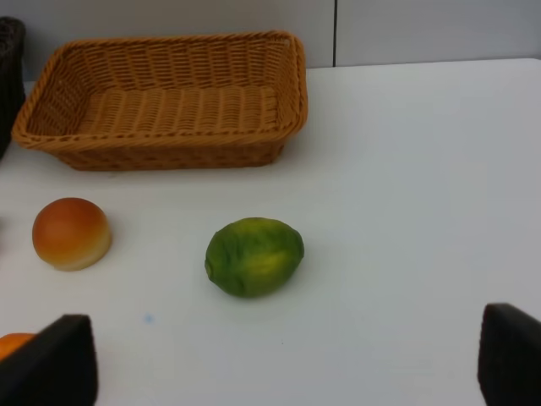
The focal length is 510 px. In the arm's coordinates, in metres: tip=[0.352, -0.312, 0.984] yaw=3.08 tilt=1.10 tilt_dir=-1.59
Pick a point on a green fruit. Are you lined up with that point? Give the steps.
Green fruit: pixel (253, 257)
Going straight down, the gripper lands: below the picture
Gap right in the picture: about -0.034 m
Gap up in the picture: about 0.173 m
Picture right, in the arm's axes = (cos(yaw), sin(yaw)) = (cos(3.08), sin(3.08)) = (-0.998, 0.062)
Picture up, in the arm's axes = (-sin(yaw), cos(yaw)) = (-0.062, -0.998)
Move = gap right * picture right + gap up * picture up = -0.034 * (-0.998, 0.062) + 0.173 * (-0.062, -0.998) = (0.023, -0.175) m
New position = tip + move = (0.352, -0.312) + (0.023, -0.175) = (0.375, -0.487) m
Distance to move = sqrt(0.023^2 + (-0.175)^2) = 0.177 m
Lined up (within 0.02 m)? 0.177 >= 0.02, so no
